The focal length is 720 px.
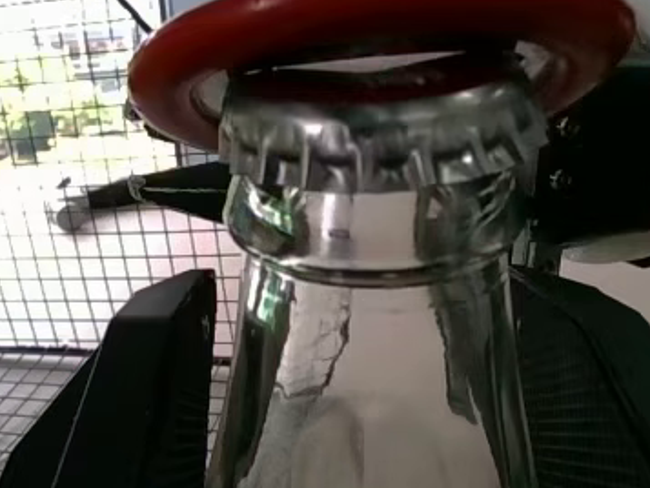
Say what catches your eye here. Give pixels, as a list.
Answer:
- glass bottle (375, 406)

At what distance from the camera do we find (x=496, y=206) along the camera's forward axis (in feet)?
0.25

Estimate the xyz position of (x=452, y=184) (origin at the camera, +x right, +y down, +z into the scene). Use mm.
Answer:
(13, -6, 72)

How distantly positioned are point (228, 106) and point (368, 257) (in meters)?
0.02

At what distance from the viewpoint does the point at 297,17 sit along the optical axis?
5.9cm

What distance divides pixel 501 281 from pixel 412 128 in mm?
26

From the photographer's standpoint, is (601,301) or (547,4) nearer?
(547,4)

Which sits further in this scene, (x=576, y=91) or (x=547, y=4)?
(x=576, y=91)

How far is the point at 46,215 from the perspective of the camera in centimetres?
60.6

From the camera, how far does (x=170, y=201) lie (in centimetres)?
15.5

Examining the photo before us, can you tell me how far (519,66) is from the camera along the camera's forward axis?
2.83 inches

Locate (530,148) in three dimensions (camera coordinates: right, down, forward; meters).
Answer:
(0.021, -0.010, 0.074)

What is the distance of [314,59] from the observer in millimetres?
67

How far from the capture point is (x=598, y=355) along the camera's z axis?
7.9 centimetres

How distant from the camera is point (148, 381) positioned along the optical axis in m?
0.07

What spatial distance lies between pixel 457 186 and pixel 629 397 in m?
0.03
